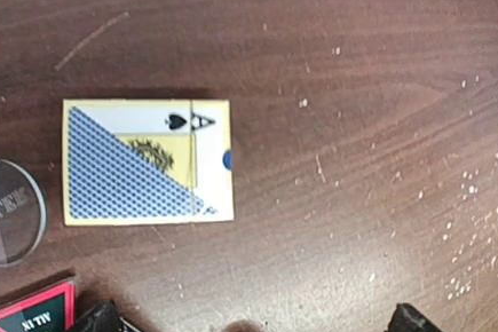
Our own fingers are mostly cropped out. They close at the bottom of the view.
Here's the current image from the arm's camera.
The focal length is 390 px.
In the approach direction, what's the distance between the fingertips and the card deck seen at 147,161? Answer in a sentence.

The approach depth from the fingertips to the card deck seen at 147,161 is about 4.2 inches.

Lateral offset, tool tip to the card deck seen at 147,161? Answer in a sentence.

For the fingers to line up with the card deck seen at 147,161, the hand should shift 2.2 inches left.

